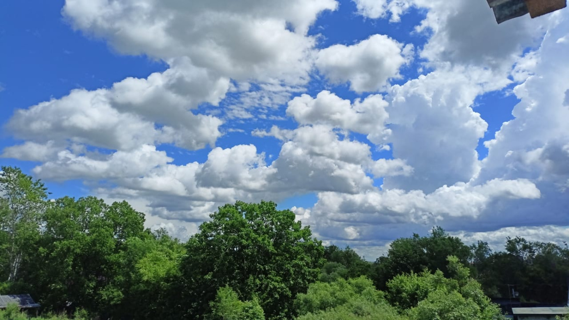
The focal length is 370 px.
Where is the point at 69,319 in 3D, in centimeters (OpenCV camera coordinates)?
(-2208, 1639, 3769)

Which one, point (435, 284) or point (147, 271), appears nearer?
point (435, 284)

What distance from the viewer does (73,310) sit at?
145 feet

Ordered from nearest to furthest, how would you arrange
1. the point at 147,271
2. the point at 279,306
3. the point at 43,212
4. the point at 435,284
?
the point at 435,284 → the point at 279,306 → the point at 147,271 → the point at 43,212

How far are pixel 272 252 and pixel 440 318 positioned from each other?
18998 millimetres

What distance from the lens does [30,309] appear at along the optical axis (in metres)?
43.0

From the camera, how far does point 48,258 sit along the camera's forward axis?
142ft

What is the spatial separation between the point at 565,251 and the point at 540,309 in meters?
23.1

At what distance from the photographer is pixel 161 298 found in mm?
40375

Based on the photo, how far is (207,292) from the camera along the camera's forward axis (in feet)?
121

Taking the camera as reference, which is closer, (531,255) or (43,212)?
(43,212)

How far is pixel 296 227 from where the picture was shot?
3750cm

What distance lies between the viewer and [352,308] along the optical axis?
23.8 m

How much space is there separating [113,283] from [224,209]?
746 inches

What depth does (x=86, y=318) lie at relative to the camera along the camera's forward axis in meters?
39.8

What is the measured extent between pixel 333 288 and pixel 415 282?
9.55 m

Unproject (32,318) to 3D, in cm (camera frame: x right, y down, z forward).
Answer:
(-2330, 1465, 3400)

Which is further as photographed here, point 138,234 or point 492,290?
point 492,290

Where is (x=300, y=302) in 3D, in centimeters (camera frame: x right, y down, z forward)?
(130, 1135, 2928)

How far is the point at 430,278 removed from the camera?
97.1ft

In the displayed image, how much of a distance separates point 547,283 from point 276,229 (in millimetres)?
45180

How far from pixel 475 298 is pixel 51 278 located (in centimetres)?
4407

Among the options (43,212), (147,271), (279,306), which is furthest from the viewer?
(43,212)
